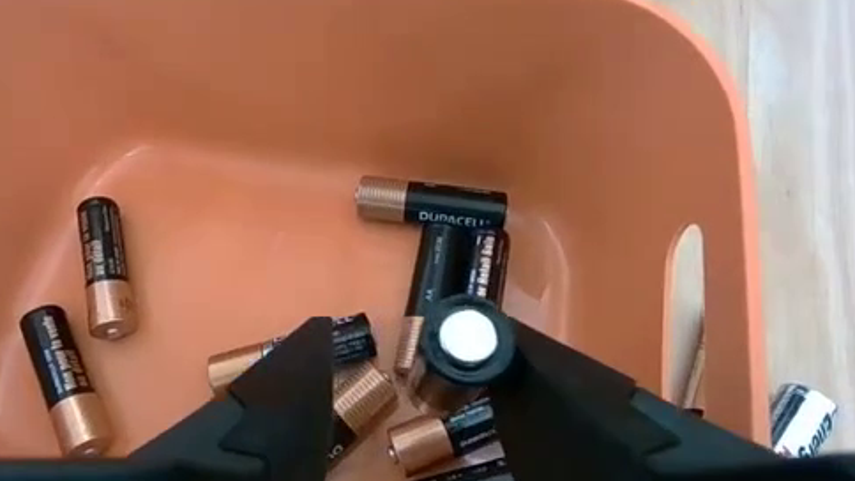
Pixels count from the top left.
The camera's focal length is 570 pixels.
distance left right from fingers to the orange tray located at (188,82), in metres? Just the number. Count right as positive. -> -0.065
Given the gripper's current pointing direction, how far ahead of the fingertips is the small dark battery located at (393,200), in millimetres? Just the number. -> 83
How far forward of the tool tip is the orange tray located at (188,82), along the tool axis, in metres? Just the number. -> 0.096
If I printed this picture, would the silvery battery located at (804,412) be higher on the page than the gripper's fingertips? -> Nope
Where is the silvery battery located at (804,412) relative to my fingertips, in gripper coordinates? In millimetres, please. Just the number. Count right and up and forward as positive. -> (107, -39, 27)
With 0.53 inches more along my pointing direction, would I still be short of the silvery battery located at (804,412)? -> Yep
